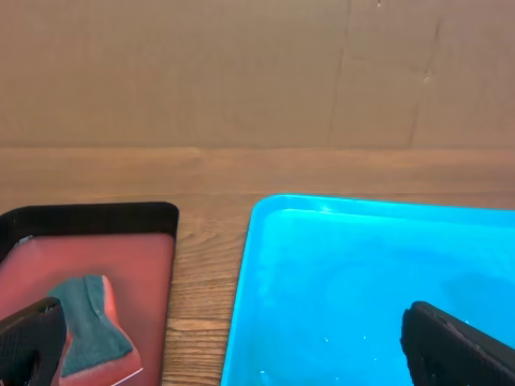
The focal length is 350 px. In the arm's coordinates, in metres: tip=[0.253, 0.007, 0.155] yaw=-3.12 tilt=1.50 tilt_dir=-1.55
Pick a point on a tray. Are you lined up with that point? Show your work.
Tray: pixel (349, 257)
Going straight down, the gripper lands: below the picture
Gap right in the picture ≈ 0.119 m
Gap up in the picture ≈ 0.210 m
Picture right, in the arm's axes = (cos(yaw), sin(yaw)) = (cos(-3.12), sin(-3.12)) = (-1.000, -0.022)
Picture up, in the arm's axes = (-sin(yaw), cos(yaw)) = (0.022, -1.000)
Move = gap right × picture right + gap up × picture up = 0.119 × (-1.000, -0.022) + 0.210 × (0.022, -1.000) = (-0.114, -0.213) m
New position = tip + move = (0.253, 0.007) + (-0.114, -0.213) = (0.139, -0.206) m
Length of the move = √((-0.114)² + (-0.213)²) = 0.242 m
Lined up (within 0.02 m)? 0.242 ≥ 0.02, so no
